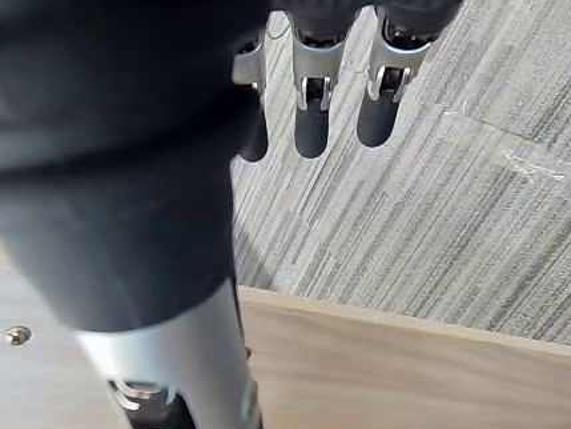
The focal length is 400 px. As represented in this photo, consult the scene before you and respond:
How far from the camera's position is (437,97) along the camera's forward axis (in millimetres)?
973

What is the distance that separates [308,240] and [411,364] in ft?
3.393

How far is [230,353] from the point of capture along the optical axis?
0.218 feet

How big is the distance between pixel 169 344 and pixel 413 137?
3.338 ft

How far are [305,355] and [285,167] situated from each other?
135.2cm

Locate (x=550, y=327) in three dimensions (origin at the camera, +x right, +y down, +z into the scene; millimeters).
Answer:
(417, 179, 647)

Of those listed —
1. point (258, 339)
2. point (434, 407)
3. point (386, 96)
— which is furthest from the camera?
point (434, 407)

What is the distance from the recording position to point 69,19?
0.039 meters

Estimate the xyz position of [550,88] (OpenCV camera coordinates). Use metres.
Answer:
(0.463, -0.219, 0.754)

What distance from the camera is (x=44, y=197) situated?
1.76 inches

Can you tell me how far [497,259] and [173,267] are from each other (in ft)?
2.646

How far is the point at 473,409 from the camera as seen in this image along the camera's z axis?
28.6 cm

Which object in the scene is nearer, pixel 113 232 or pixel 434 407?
pixel 113 232

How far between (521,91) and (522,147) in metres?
0.114

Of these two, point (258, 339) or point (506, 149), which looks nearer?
point (258, 339)

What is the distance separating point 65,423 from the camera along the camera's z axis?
16.3 cm

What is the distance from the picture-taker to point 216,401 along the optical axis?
67 millimetres

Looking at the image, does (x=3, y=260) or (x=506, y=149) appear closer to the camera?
(x=3, y=260)

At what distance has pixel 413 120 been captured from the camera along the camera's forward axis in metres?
1.019

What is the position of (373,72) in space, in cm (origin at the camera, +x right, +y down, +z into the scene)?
(3.3, -5.4, 16.1)

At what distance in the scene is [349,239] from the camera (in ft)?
3.634

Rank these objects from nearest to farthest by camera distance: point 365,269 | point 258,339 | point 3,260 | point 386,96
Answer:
1. point 3,260
2. point 386,96
3. point 258,339
4. point 365,269

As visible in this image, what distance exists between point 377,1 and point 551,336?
730 millimetres
